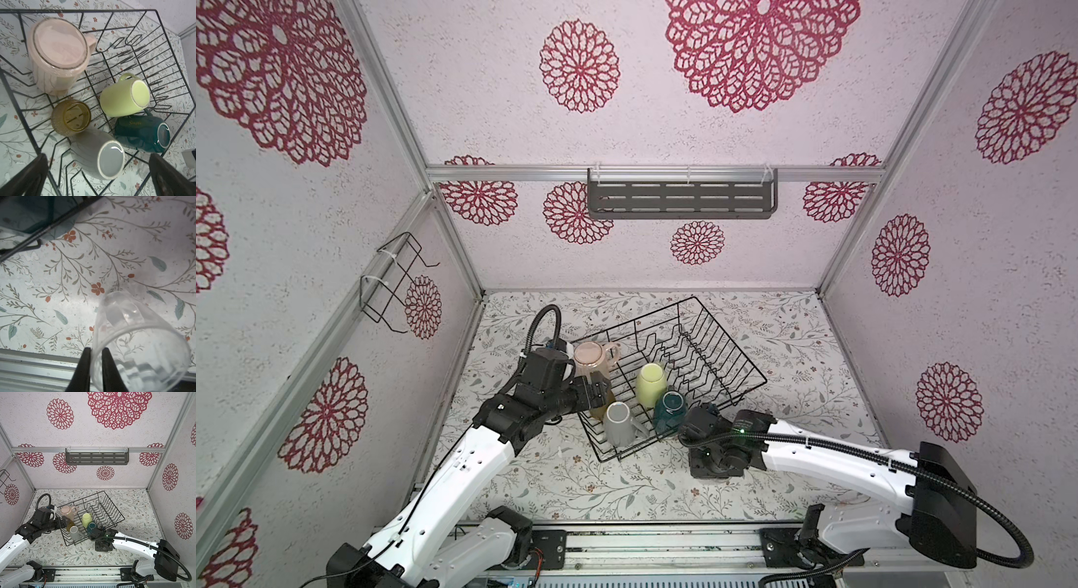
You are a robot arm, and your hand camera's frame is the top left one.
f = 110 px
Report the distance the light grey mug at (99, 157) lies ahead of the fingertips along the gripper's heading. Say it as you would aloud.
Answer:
five centimetres
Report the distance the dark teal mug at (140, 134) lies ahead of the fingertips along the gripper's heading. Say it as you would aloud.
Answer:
eleven centimetres
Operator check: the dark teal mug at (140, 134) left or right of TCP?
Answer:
right
